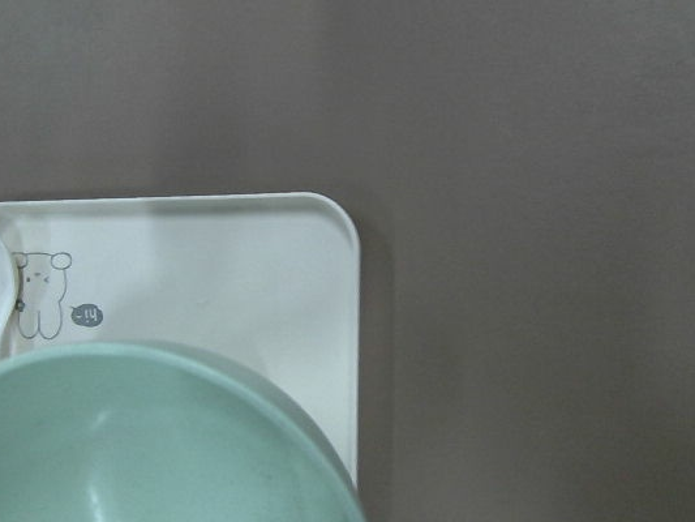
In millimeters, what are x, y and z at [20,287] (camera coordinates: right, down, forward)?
(-239, 19, 430)

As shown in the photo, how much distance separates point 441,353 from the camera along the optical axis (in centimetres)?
32.8

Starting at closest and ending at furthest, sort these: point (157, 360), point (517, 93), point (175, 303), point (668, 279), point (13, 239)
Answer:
point (157, 360) < point (668, 279) < point (517, 93) < point (175, 303) < point (13, 239)

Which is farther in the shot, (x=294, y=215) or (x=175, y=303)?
(x=175, y=303)

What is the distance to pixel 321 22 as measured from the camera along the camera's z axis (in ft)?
1.169

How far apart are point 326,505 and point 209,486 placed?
42 millimetres

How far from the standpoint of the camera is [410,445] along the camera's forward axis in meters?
0.332

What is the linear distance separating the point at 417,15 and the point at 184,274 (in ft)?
0.682

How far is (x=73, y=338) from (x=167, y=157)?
14.4cm

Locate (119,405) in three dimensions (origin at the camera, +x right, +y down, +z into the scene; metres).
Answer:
(-0.078, 0.049, 0.201)

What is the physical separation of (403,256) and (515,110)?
95 mm

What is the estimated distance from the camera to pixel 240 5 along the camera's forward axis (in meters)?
0.375

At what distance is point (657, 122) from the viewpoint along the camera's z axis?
11.67 inches

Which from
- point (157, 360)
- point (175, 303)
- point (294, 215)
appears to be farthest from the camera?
point (175, 303)

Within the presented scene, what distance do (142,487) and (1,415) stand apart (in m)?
0.052

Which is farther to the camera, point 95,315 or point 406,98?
point 95,315

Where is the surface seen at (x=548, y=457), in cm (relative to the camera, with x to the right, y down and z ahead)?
(10.2, 10.0, 30.9)

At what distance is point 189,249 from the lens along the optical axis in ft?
1.254

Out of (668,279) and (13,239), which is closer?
(668,279)

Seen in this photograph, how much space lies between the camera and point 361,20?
34.8cm

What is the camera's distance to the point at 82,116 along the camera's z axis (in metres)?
0.415

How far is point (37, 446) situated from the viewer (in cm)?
19.4

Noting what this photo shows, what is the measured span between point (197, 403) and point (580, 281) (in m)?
0.201
